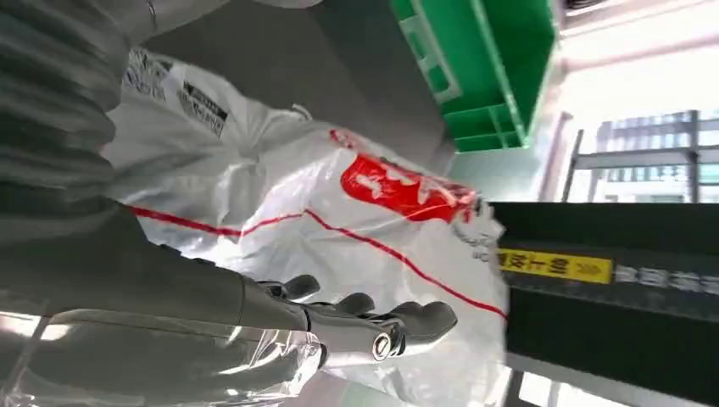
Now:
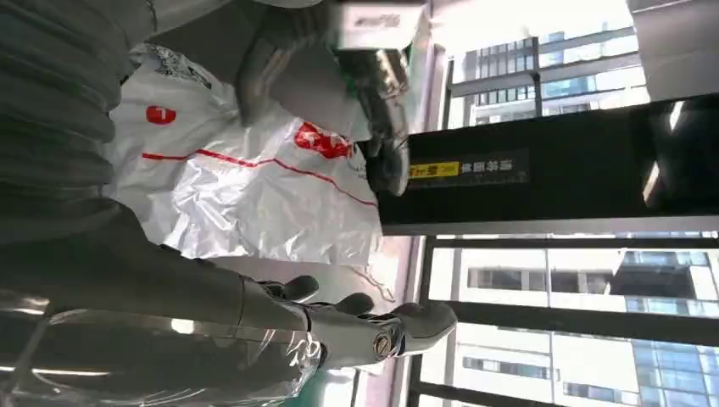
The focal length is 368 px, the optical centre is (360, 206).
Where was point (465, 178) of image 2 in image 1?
[622, 293]
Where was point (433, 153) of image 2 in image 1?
[560, 237]
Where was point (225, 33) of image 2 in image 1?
[268, 27]
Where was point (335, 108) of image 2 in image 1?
[424, 156]
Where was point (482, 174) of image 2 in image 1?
[662, 293]
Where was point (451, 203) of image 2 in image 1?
[590, 334]
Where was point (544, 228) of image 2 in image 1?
out of view
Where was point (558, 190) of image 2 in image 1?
out of view
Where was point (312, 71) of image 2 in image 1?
[399, 103]
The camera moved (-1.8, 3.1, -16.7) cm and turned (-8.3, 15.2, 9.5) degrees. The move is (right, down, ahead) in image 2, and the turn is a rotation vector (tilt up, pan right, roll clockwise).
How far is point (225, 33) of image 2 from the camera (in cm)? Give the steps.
In image 1: (268, 27)
Lens distortion: small
Corrected for the turn = (268, 27) rotated by (8.3, -15.2, -9.5) degrees = (98, -43)
Shift in x = 98 - 225 = -127 px
Pixels from centre = 98 - 360 = -262 px
Depth = (focal length · move right - pixels from centre · move ahead) / shift = (368 · (-1.8) - (-262) · (-16.7)) / (-127) = (-662.4 - 4375.4) / (-127) = -5037.8 / (-127) = 39.7 cm
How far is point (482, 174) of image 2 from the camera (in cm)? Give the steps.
In image 1: (662, 293)
Lens distortion: small
Corrected for the turn = (662, 293) rotated by (8.3, -15.2, -9.5) degrees = (527, 194)
Shift in x = 527 - 482 = 45 px
Pixels from centre = 527 - 360 = 167 px
Depth = (focal length · move right - pixels from centre · move ahead) / shift = (368 · (-1.8) - 167 · (-16.7)) / 45 = (-662.4 - (-2788.9)) / 45 = 2126.5 / 45 = 47.3 cm
